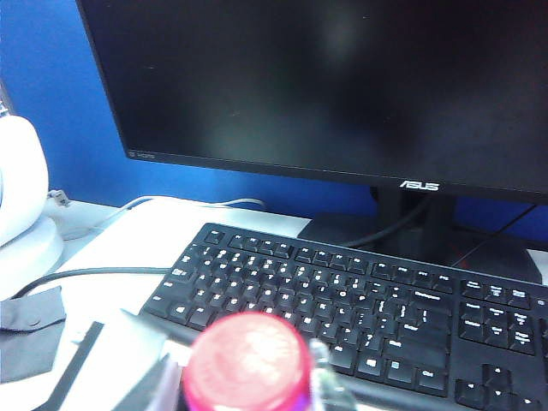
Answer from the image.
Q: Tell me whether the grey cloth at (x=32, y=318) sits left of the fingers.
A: Yes
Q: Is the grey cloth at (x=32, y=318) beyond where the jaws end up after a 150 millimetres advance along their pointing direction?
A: Yes
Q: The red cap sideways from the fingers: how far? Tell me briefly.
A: Maybe 3 millimetres right.
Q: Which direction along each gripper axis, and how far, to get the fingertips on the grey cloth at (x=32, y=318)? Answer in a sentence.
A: Move 236 millimetres left, 213 millimetres down and 200 millimetres forward.
